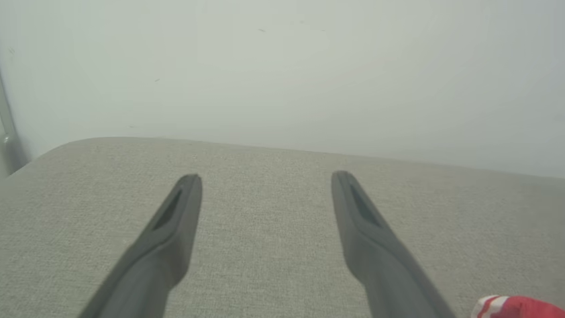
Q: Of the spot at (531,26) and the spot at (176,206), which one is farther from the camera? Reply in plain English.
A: The spot at (531,26) sits farther back.
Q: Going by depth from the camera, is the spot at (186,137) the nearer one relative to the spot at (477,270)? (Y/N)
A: N
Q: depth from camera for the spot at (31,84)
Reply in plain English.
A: Approximately 0.702 metres.
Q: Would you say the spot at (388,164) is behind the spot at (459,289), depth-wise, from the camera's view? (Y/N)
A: Y
